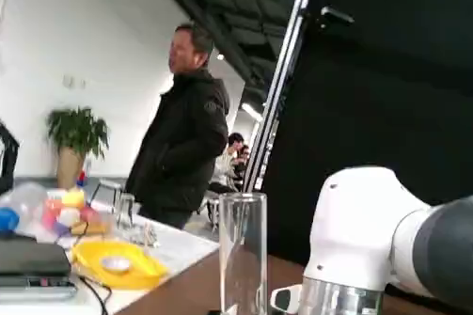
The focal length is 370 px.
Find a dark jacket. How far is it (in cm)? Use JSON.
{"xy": [185, 136], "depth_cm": 150.2}
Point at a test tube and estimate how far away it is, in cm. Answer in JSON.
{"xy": [242, 232], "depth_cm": 14.7}
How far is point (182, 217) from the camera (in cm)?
157.3
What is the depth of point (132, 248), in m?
0.908
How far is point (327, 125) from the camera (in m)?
1.294
